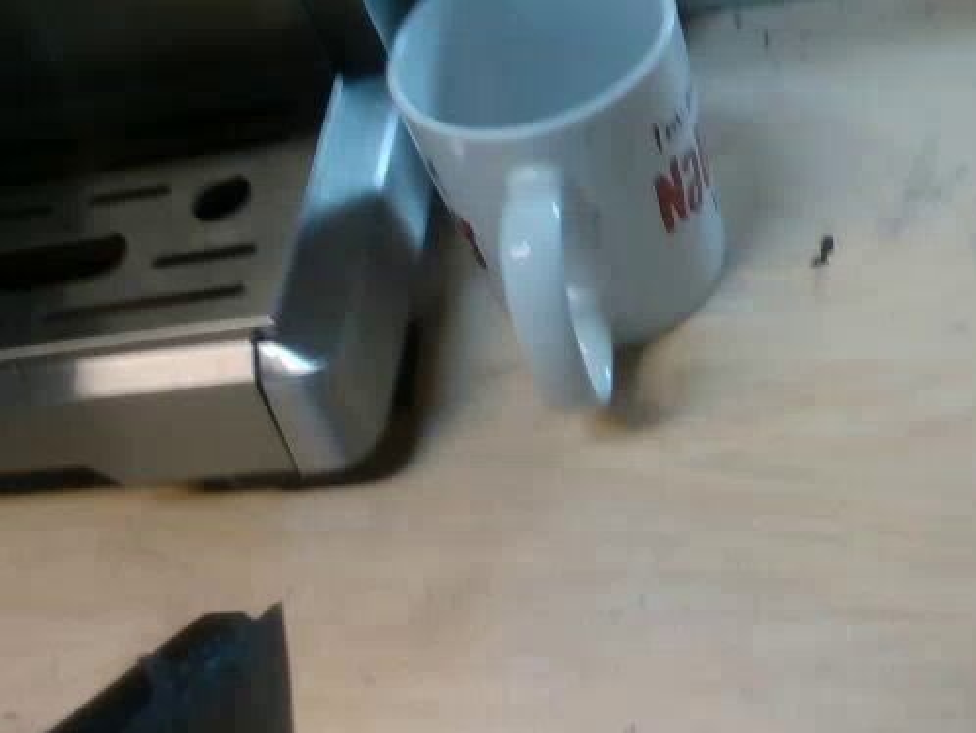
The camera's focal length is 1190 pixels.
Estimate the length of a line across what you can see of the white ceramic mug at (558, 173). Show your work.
True span: about 7.7 cm
Endpoints: (458, 226), (696, 102)
Span in the image = sqrt((696 - 458)^2 + (226 - 102)^2) = 268 px
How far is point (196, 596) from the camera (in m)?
0.356
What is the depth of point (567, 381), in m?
0.320
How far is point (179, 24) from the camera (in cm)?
39.1
